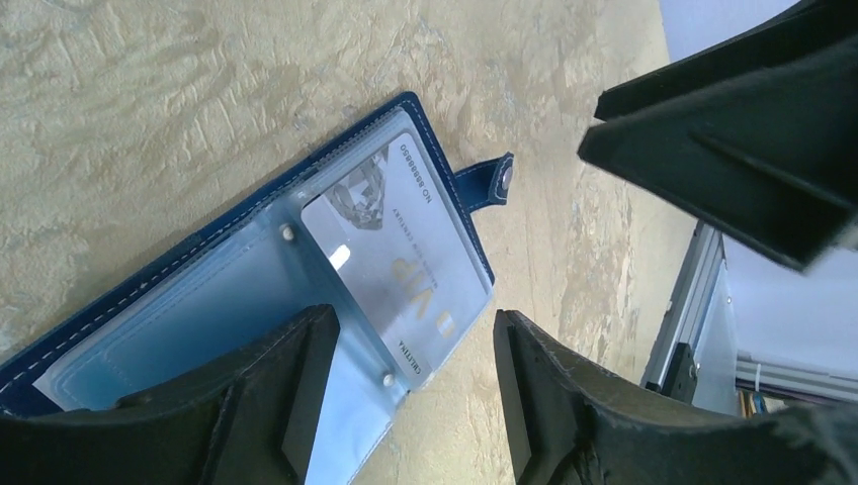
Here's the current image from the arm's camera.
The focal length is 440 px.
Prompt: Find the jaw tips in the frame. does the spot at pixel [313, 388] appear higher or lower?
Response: In the frame, the spot at pixel [313, 388] appears lower than the jaw tips.

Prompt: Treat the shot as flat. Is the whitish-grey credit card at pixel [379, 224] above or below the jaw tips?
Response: The whitish-grey credit card at pixel [379, 224] appears above the jaw tips in the shot.

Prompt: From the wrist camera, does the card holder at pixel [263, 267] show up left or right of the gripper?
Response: It's left for the card holder at pixel [263, 267].

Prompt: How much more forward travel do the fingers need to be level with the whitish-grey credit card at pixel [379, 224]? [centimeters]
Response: Around 2.8 centimeters to go.

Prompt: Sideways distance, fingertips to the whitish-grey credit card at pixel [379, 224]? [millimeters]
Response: Close to 12 millimeters left.

